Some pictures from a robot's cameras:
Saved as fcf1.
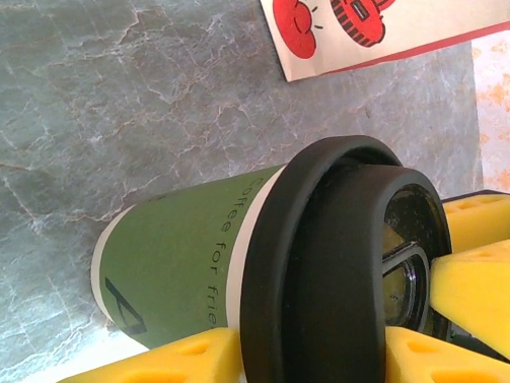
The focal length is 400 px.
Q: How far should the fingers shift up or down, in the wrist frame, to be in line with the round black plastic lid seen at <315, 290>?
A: That's 18 mm up, gripper frame.
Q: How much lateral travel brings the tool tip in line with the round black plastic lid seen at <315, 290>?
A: Just about 2 mm right.
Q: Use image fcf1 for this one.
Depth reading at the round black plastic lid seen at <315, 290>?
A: It's about 84 mm away.
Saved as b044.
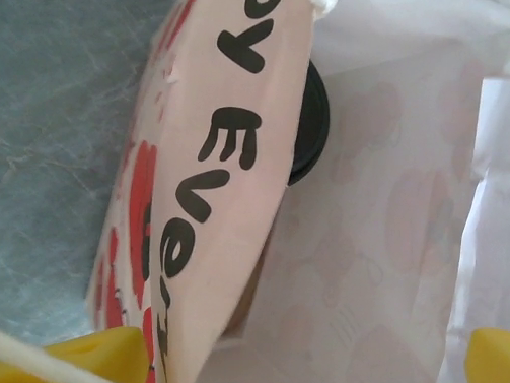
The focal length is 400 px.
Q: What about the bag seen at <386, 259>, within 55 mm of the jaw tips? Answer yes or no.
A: No.
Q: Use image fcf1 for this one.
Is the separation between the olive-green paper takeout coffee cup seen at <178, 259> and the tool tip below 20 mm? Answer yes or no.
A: No.
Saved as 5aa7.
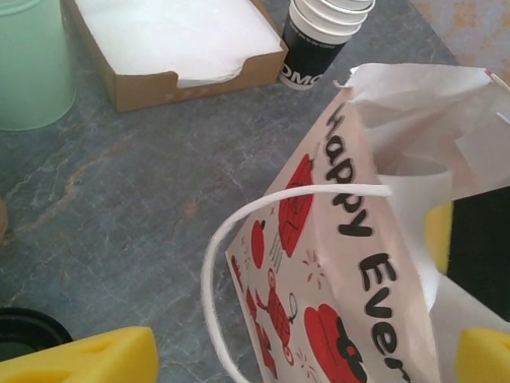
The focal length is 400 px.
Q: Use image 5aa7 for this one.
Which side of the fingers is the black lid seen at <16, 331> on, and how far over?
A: It comes to 201 mm left.
